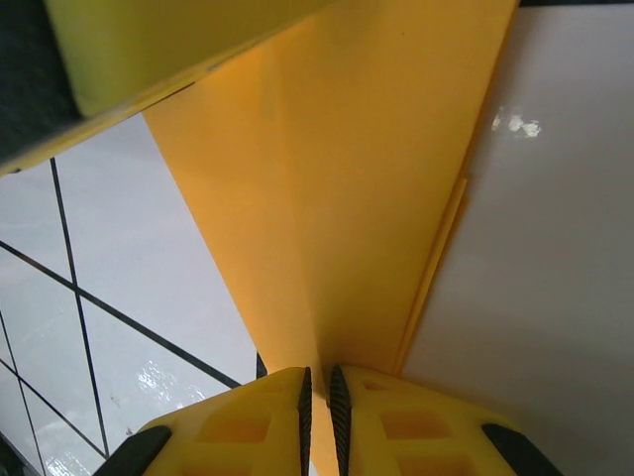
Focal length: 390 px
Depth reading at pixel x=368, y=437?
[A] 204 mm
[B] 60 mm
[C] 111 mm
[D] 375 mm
[B] 60 mm
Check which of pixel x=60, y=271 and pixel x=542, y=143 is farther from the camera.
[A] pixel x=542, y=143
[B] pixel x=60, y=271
[B] pixel x=60, y=271
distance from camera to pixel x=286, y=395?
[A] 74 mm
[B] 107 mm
[A] 74 mm
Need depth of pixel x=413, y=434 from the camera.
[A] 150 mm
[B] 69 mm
[B] 69 mm
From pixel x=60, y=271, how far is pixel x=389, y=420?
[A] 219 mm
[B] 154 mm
[B] 154 mm
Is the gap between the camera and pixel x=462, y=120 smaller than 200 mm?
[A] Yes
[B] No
[A] Yes
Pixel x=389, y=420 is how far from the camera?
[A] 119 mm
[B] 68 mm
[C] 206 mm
[B] 68 mm
